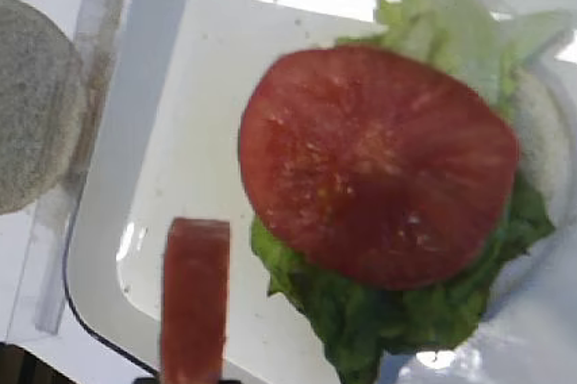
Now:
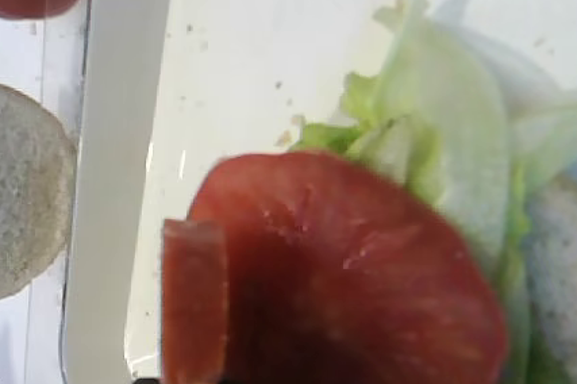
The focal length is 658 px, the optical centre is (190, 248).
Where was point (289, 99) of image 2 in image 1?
[307, 32]
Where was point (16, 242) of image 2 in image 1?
[27, 161]
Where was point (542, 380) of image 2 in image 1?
[517, 195]
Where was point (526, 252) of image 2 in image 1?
[510, 106]
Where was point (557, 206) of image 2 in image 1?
[527, 78]
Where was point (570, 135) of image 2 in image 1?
[536, 31]
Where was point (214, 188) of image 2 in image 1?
[276, 71]
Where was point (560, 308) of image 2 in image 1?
[528, 147]
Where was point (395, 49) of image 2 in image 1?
out of view
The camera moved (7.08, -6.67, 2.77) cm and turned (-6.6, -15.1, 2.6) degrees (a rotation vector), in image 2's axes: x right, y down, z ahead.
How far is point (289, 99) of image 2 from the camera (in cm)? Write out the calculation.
Match in image 1: (307, 32)
Lens distortion: small
With the camera's turn undone = (307, 32) rotated by (6.6, 15.1, -2.6) degrees = (497, -90)
Parallax in x = 497 - 289 = 208 px
Pixels from centre = 497 - 190 = 307 px
Depth = (focal length · move right - pixels from centre · move ahead) / parallax = (658 · 7.08 - 307 · 2.77) / 208 = (4658.64 - 850.39) / 208 = 3808.25 / 208 = 18.3 cm
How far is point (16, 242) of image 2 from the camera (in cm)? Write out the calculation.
Match in image 1: (27, 161)
Lens distortion: small
With the camera's turn undone = (27, 161) rotated by (6.6, 15.1, -2.6) degrees = (197, 89)
Parallax in x = 197 - 16 = 181 px
Pixels from centre = 197 - 190 = 7 px
Depth = (focal length · move right - pixels from centre · move ahead) / parallax = (658 · 7.08 - 7 · 2.77) / 181 = (4658.64 - 19.39) / 181 = 4639.25 / 181 = 25.6 cm
